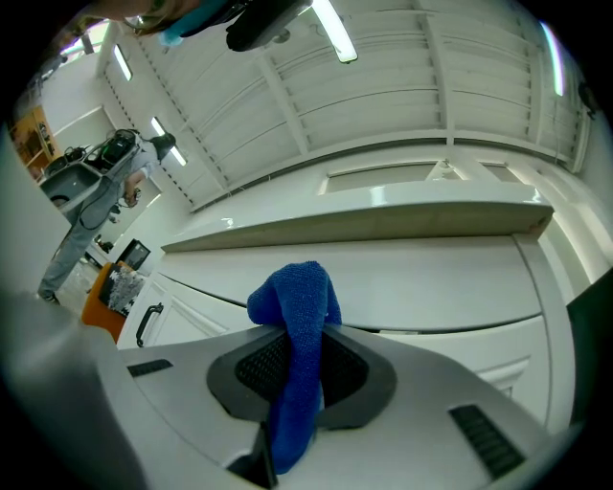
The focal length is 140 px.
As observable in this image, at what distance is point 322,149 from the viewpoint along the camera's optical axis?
1.741 meters

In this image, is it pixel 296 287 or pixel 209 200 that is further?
pixel 209 200

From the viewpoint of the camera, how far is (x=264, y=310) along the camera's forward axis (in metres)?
0.102

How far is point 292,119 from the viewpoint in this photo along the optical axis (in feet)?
4.951

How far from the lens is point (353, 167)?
5.475ft

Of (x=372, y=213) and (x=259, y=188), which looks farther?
(x=259, y=188)

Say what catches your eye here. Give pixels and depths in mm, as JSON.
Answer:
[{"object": "blue cloth", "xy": [294, 359], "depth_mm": 79}]

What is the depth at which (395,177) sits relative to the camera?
1318 millimetres

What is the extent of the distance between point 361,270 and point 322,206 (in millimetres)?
82

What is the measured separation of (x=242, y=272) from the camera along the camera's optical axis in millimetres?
200

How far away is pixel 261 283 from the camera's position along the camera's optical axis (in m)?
0.173

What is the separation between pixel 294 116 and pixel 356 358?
231.7 centimetres

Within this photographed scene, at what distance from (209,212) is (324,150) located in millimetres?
2592

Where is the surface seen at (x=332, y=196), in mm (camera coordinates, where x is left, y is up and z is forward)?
(-32, 63, 164)

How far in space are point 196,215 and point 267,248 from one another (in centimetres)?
418.1

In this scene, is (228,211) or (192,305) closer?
(192,305)

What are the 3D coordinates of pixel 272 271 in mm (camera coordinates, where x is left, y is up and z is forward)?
(42, -28, 179)

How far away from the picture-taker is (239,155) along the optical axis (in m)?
2.219
